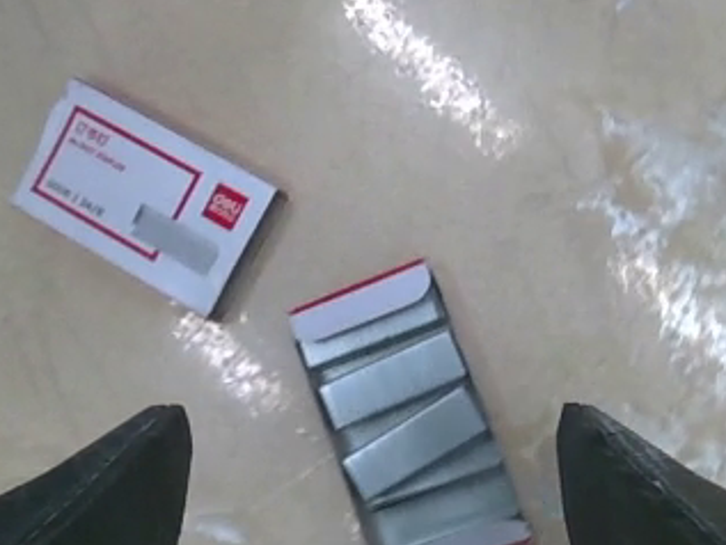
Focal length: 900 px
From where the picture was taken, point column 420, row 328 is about 8.9 in away.
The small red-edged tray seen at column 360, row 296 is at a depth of 9.0 in.
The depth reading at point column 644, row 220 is 8.8 in.
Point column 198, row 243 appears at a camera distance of 9.3 in.
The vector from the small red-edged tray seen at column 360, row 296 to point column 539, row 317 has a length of 1.8 in.
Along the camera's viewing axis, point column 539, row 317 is 8.9 in out.
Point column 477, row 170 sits 9.2 in from the camera.
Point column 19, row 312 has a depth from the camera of 10.1 in.
